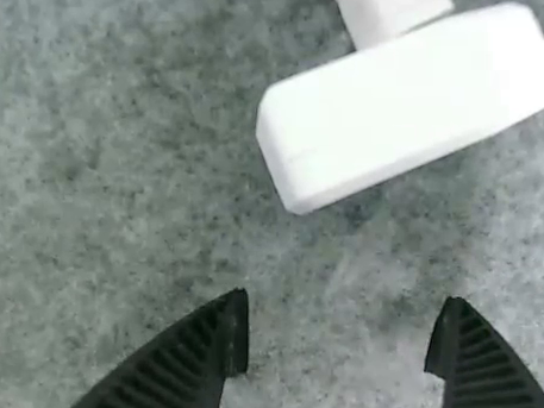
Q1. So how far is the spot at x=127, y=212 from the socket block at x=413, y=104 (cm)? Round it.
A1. 7

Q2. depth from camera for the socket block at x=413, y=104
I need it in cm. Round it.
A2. 9

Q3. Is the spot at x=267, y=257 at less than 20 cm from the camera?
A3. Yes

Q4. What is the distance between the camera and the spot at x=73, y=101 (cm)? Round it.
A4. 12

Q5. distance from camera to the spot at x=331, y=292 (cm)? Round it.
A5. 13

